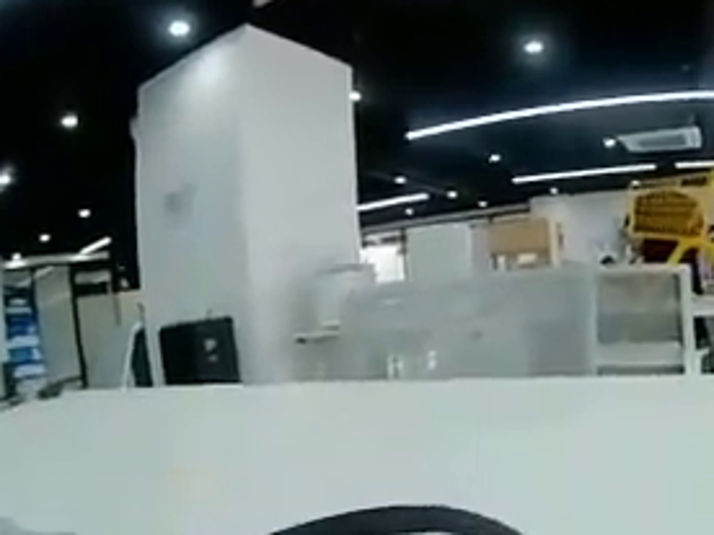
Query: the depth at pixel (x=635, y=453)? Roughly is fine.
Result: 35 centimeters
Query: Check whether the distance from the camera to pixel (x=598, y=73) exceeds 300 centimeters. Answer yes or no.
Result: yes
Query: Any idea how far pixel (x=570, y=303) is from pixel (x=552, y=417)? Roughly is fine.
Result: 30 centimeters
